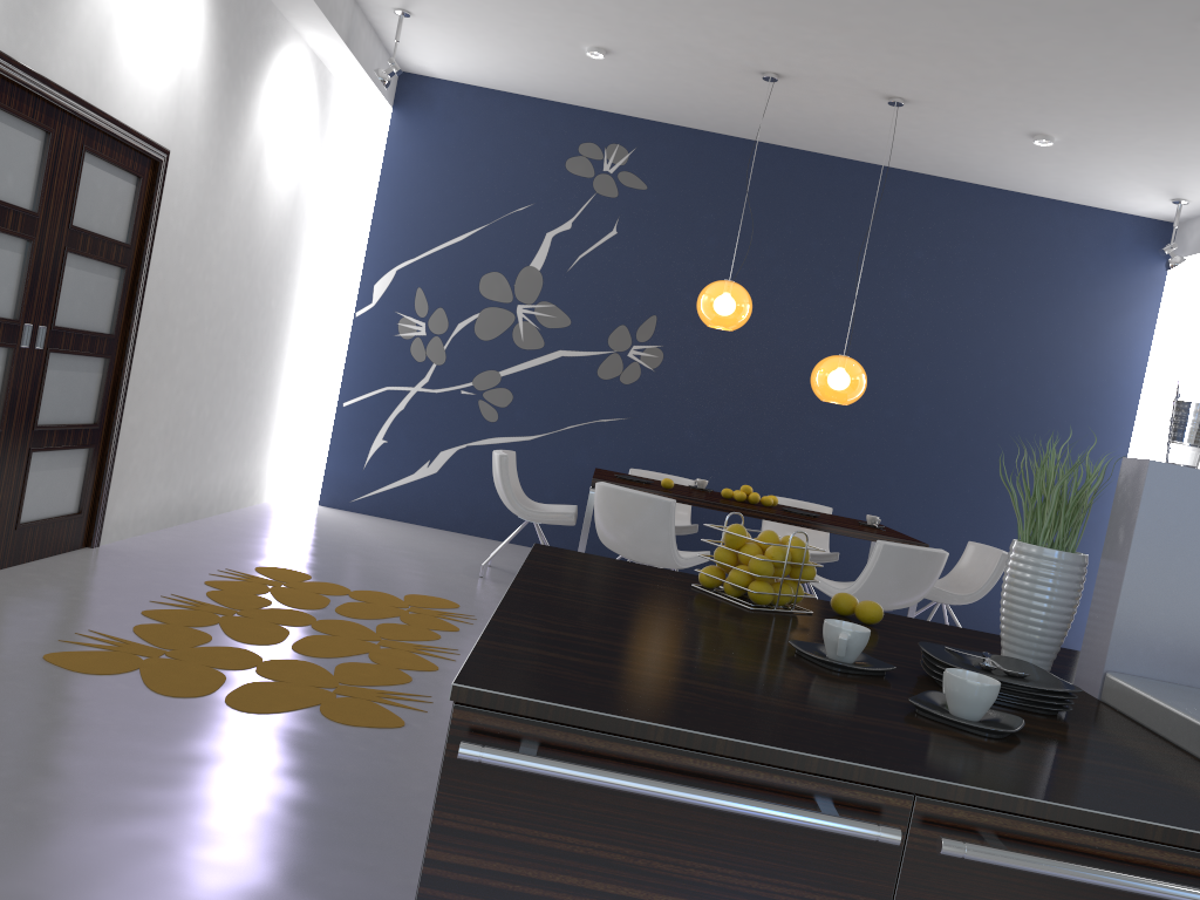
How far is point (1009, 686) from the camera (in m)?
1.755
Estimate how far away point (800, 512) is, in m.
6.668
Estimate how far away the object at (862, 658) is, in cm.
175.5
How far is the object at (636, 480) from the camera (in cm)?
671.5
